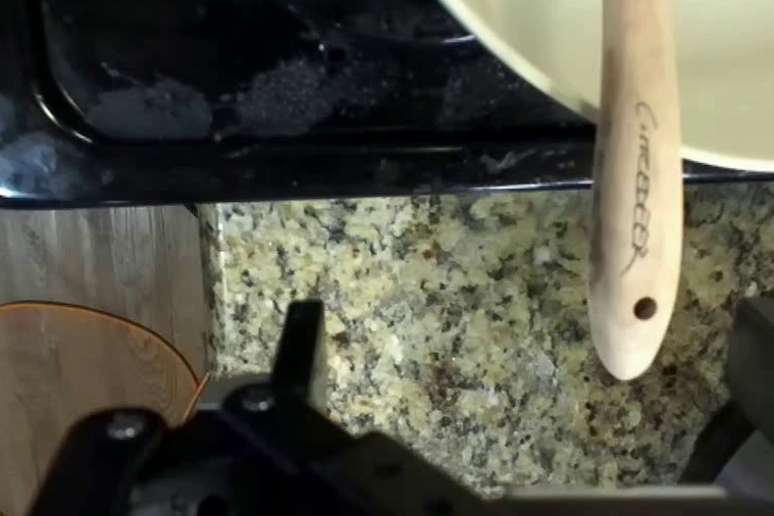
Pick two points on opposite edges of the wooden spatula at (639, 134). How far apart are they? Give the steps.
Physical span ≈ 2.0 cm
Endpoints: (597, 134), (682, 135)
Apparent span = sqrt((682 - 597)^2 + (135 - 134)^2) = 85 px
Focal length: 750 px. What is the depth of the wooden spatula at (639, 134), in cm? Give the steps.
Distance = focal length * physical span / apparent span = 750 * 2.0 / 85 = 17.6 cm
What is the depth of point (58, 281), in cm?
119.5
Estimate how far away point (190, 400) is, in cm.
128.1
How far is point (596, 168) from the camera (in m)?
0.187
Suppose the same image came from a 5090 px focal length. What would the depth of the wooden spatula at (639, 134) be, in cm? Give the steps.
Distance = focal length * physical span / apparent span = 5090 * 2.0 / 85 = 119.8 cm
